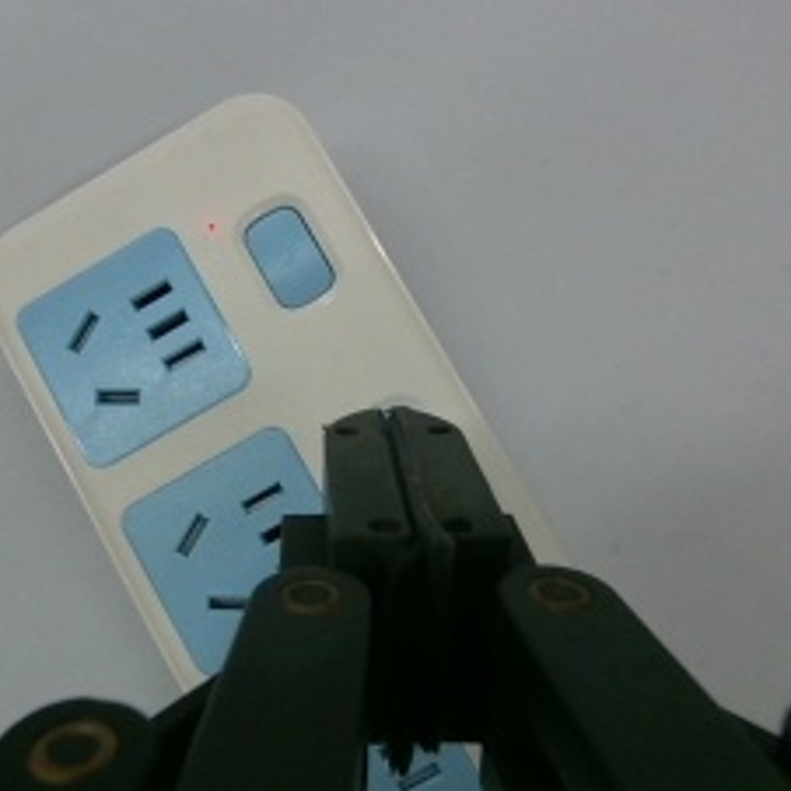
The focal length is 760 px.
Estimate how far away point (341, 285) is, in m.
0.14
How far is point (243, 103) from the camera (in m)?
0.14
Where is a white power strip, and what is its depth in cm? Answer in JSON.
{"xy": [204, 316], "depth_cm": 13.8}
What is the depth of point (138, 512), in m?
0.14
